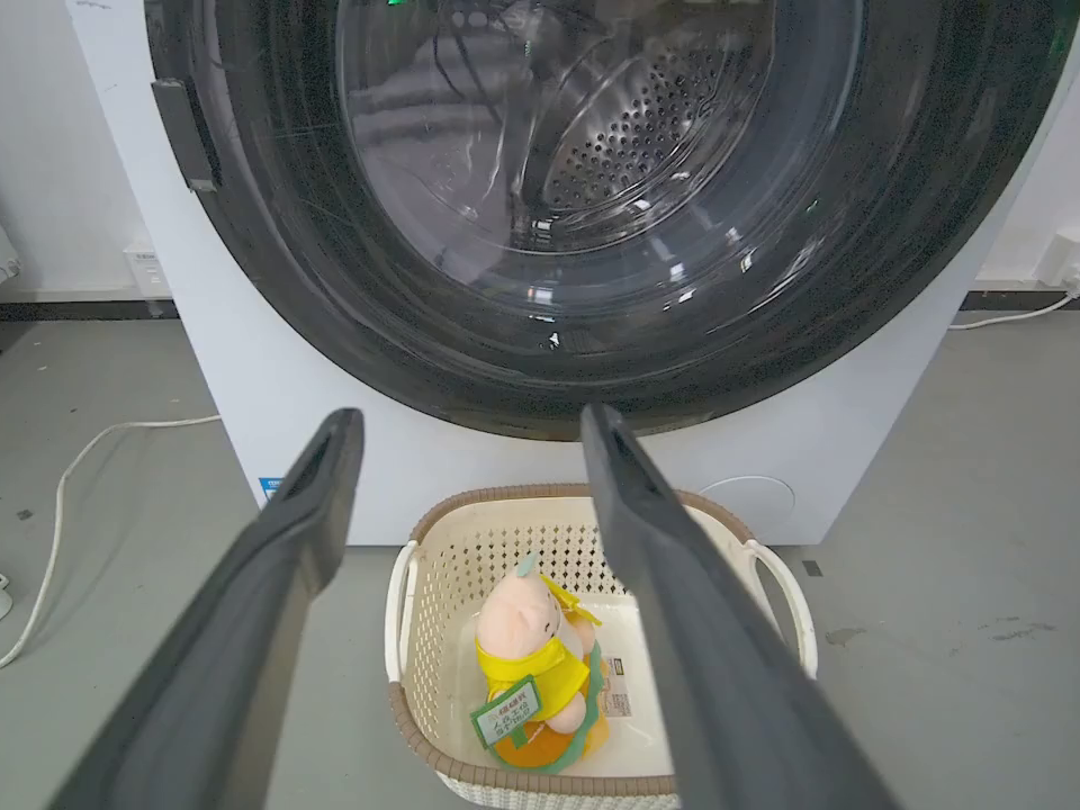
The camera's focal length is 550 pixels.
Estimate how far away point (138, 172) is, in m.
0.359
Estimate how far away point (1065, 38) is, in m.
0.254
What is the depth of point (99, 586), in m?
0.626
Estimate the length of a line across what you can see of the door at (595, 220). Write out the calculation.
Real span: about 47.1 cm
Edges: (212, 220), (982, 220)
Span in pixels = 982 - 212 = 770 px
